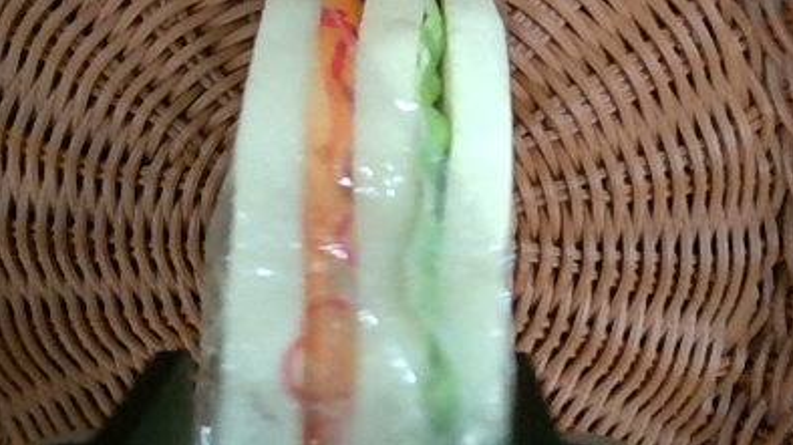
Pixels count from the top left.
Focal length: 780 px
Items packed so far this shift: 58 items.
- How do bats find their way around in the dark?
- Many bats use echolocation, making high-pitched sounds and listening for the echoes.
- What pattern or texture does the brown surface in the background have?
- It has a woven wicker texture with curving strands.
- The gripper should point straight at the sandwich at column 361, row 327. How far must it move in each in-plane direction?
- Right: 0.5 cm, then up: 2.8 cm
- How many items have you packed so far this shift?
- You have packed 58 items so far this shift.
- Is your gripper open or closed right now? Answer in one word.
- Open
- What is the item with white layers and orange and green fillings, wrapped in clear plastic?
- A wrapped sandwich
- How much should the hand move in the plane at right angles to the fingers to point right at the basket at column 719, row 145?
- Right: 8.7 cm, then up: 4.6 cm
